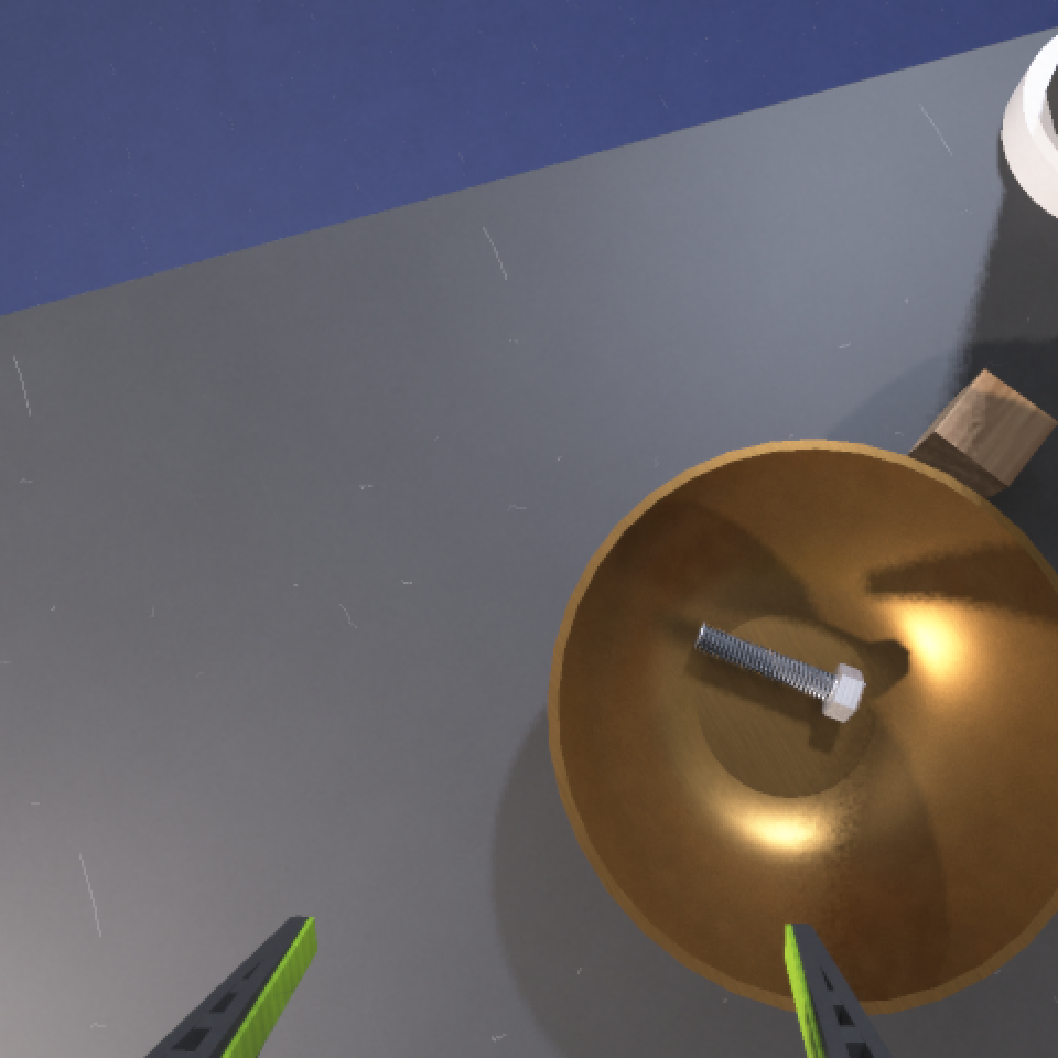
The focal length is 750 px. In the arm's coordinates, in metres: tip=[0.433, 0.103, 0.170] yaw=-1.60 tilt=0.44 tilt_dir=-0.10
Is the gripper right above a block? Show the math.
Block: pixel (984, 435)
Going straight down, the gripper lands at: (579, 843)
Error right in the picture ~ 0.135 m
Error up in the picture ~ 0.134 m
Picture right, in the arm's axes = (cos(yaw), sin(yaw)) = (cos(-1.60), sin(-1.60)) = (-0.029, -1.000)
Picture up, in the arm's axes = (-sin(yaw), cos(yaw)) = (1.000, -0.029)
Move = error right * picture right + error up * picture up = 0.135 * (-0.029, -1.000) + 0.134 * (1.000, -0.029) = (0.130, -0.139) m
New position = tip + move = (0.433, 0.103) + (0.130, -0.139) = (0.563, -0.036) m
Length of the move = sqrt(0.130**2 + (-0.139)**2) = 0.190 m
Lined up (within 0.02 m)? 0.190 >= 0.02, so no
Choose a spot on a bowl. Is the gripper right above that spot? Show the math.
Bowl: pixel (796, 792)
Going straight down, the gripper lands at: (579, 843)
Error right in the picture ~ 0.073 m
Error up in the picture ~ 0.018 m
Picture right, in the arm's axes = (cos(yaw), sin(yaw)) = (cos(-1.60), sin(-1.60)) = (-0.029, -1.000)
Picture up, in the arm's axes = (-sin(yaw), cos(yaw)) = (1.000, -0.029)
Move = error right * picture right + error up * picture up = 0.073 * (-0.029, -1.000) + 0.018 * (1.000, -0.029) = (0.016, -0.074) m
New position = tip + move = (0.433, 0.103) + (0.016, -0.074) = (0.449, 0.029) m
Length of the move = sqrt(0.016**2 + (-0.074)**2) = 0.076 m
Lined up (within 0.02 m)? 0.076 >= 0.02, so no
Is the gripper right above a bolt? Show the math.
Bolt: pixel (790, 673)
Going straight down, the gripper lands at: (579, 843)
Error right in the picture ~ 0.069 m
Error up in the picture ~ 0.056 m
Picture right, in the arm's axes = (cos(yaw), sin(yaw)) = (cos(-1.60), sin(-1.60)) = (-0.029, -1.000)
Picture up, in the arm's axes = (-sin(yaw), cos(yaw)) = (1.000, -0.029)
Move = error right * picture right + error up * picture up = 0.069 * (-0.029, -1.000) + 0.056 * (1.000, -0.029) = (0.054, -0.071) m
New position = tip + move = (0.433, 0.103) + (0.054, -0.071) = (0.487, 0.032) m
Length of the move = sqrt(0.054**2 + (-0.071)**2) = 0.089 m
Lined up (within 0.02 m)? 0.089 >= 0.02, so no
